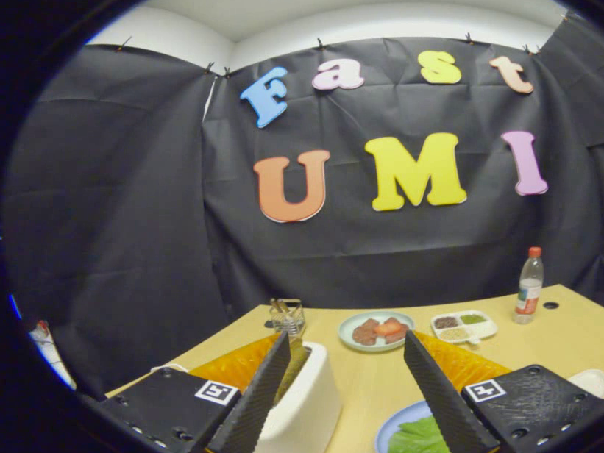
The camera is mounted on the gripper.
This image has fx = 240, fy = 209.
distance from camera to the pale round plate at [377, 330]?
From the viewpoint of this photo, the pale round plate at [377, 330] is 53.8 centimeters away.
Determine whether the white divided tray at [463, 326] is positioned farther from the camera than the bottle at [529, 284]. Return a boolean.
True
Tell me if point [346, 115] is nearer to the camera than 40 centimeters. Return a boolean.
False
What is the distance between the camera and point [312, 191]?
In camera coordinates, point [312, 191] has a depth of 93.1 centimeters.
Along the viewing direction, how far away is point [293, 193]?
Along the camera's viewing axis, point [293, 193] is 95.5 centimeters out.
